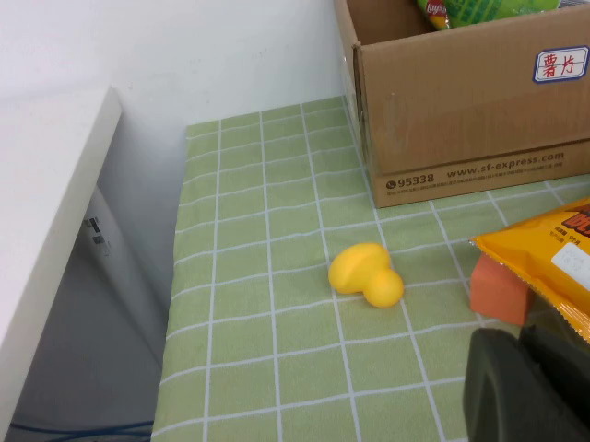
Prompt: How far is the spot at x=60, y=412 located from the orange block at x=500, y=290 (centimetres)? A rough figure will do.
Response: approx 79 centimetres

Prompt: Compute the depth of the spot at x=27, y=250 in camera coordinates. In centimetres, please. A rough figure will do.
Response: It's about 45 centimetres away.

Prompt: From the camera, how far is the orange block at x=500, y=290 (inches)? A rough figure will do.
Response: Estimated at 15 inches.

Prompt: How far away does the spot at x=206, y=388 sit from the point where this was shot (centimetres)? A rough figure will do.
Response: Close to 39 centimetres.

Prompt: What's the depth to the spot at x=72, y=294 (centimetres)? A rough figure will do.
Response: Somewhere near 76 centimetres.

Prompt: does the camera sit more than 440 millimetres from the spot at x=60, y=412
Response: yes

